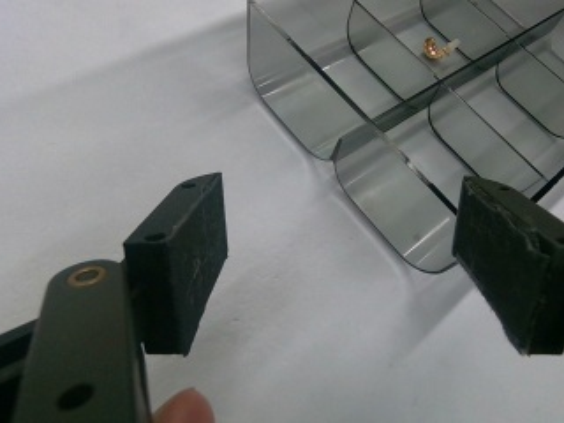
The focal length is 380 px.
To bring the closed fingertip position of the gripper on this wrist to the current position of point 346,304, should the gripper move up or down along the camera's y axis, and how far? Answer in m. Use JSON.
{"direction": "down", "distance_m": 0.039}

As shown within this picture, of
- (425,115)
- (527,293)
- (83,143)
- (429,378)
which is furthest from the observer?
(425,115)

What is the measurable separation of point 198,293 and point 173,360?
5.5cm

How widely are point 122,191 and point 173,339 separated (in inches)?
3.65

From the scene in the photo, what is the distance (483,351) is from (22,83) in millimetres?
217

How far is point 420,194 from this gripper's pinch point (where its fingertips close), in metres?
0.03

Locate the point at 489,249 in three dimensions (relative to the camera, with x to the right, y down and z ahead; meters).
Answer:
(0.048, 0.009, 0.084)

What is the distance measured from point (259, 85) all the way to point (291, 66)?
33 millimetres

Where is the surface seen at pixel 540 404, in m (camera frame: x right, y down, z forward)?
(0.096, 0.072, 0.133)

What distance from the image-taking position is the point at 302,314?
0.14 m

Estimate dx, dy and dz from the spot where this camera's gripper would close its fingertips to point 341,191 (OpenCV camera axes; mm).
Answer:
(11, -4, 57)

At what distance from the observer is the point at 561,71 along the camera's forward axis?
21.3cm

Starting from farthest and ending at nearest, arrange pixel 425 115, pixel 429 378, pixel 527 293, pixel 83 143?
pixel 425 115, pixel 83 143, pixel 429 378, pixel 527 293

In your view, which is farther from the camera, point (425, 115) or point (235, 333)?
point (425, 115)

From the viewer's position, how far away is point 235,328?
0.14 meters

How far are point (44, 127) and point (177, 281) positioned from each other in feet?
0.41

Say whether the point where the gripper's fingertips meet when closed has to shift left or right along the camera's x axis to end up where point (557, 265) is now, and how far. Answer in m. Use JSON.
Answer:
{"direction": "right", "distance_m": 0.036}

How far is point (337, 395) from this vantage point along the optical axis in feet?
0.42

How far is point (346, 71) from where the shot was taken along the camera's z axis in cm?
19.2

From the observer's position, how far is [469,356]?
13.8 cm

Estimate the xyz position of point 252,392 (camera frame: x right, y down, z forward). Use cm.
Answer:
(-0.9, 5.9, 12.7)

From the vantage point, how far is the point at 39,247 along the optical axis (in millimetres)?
141

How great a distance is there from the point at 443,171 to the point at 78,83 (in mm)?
167

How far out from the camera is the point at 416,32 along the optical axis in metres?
0.21

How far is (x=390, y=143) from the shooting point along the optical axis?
11.9 cm

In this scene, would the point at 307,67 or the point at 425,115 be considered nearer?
the point at 307,67

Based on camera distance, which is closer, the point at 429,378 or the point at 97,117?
the point at 429,378
